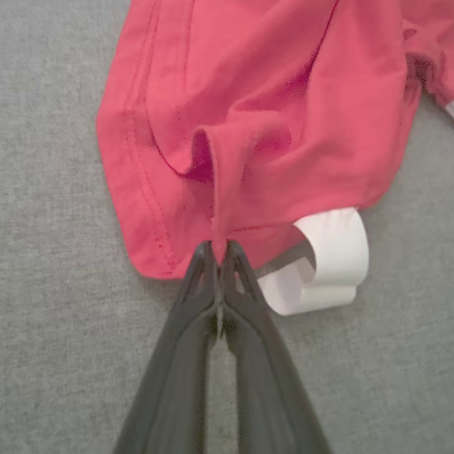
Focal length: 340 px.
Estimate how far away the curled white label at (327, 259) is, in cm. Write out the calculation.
Real size ≈ 3.3 cm
Edges: (275, 270), (368, 251)
Apparent size = √((368 − 275)² + (270 − 251)²) = 95 px
Depth = focal length × real size / apparent size = 340 × 3.3 / 95 = 11.8 cm
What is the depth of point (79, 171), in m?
0.133
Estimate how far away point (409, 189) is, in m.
0.157
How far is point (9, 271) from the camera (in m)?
0.114
